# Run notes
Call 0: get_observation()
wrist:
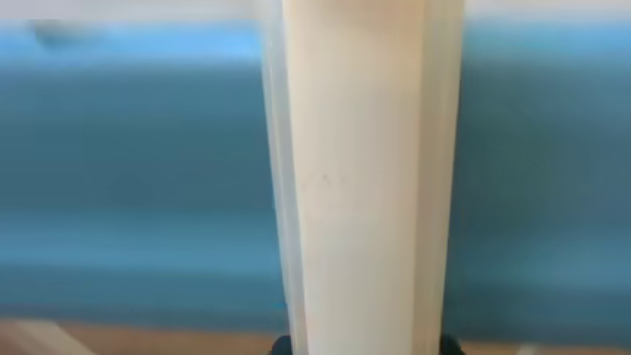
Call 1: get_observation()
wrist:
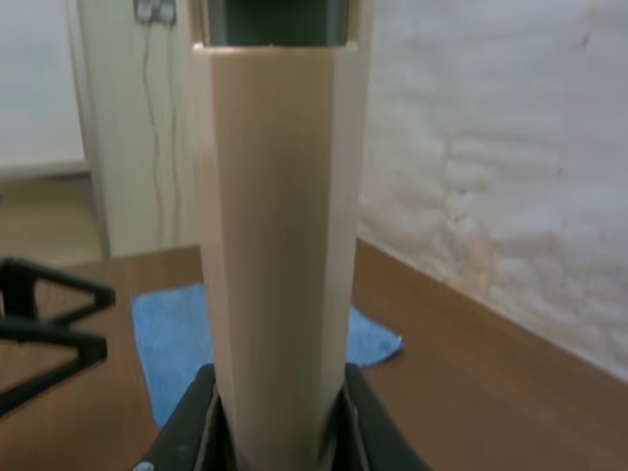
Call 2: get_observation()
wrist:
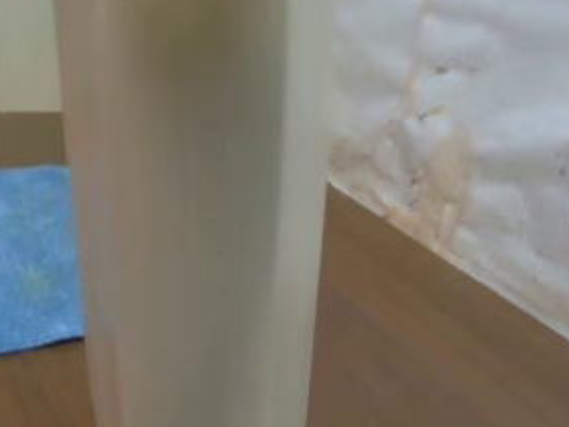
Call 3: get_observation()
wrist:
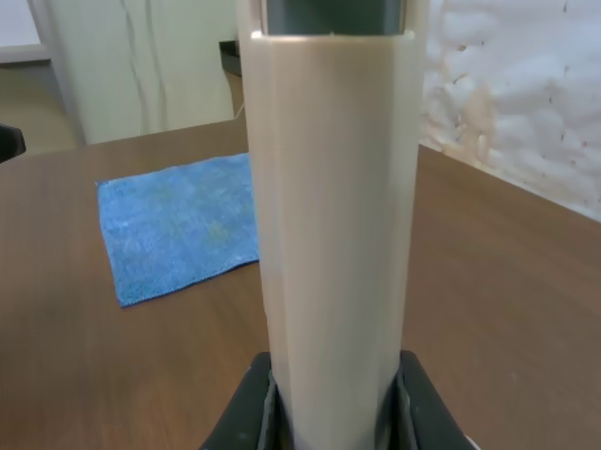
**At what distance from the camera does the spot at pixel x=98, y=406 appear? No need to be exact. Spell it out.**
thirty centimetres

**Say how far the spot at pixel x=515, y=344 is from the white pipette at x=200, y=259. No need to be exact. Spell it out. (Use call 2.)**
fifty-one centimetres

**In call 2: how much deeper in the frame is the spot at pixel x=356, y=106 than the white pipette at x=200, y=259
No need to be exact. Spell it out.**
sixty-nine centimetres

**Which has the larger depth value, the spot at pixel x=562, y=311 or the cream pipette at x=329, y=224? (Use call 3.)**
the spot at pixel x=562, y=311

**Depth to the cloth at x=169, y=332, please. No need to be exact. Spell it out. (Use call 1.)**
fifty-seven centimetres

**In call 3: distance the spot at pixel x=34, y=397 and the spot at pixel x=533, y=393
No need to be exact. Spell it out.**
thirty-five centimetres

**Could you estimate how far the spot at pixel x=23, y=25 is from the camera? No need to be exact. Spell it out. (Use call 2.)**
one hundred seventy centimetres

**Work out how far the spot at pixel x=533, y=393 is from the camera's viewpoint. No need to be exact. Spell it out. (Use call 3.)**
twenty-eight centimetres

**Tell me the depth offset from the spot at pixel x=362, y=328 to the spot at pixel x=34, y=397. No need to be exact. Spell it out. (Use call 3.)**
twenty-five centimetres

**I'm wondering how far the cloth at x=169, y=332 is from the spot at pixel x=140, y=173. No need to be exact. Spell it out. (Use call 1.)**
one hundred twenty-one centimetres

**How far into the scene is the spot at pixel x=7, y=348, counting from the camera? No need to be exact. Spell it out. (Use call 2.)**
thirty-nine centimetres

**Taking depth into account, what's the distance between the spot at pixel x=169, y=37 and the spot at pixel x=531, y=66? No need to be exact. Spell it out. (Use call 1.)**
one hundred thirty-eight centimetres

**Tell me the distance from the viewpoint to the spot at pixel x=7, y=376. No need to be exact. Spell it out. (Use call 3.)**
thirty-three centimetres

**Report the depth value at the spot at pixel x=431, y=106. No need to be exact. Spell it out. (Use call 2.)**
sixty-seven centimetres

